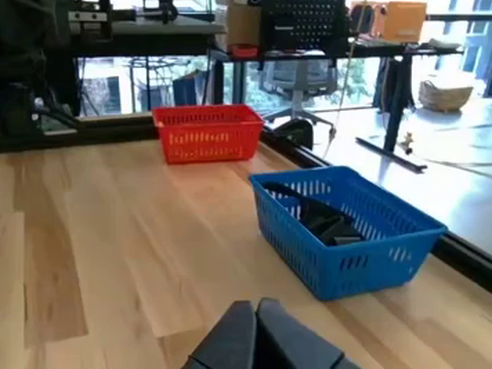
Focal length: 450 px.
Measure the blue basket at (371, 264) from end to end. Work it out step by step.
True span ~ 15.7 cm
Endpoints: (254, 185), (409, 278)
Span in the image = sqrt((409 - 254)**2 + (278 - 185)**2) = 181 px
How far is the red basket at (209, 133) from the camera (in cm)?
62.3
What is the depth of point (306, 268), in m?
0.362
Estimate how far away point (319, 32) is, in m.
2.295
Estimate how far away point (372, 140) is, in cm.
348.3
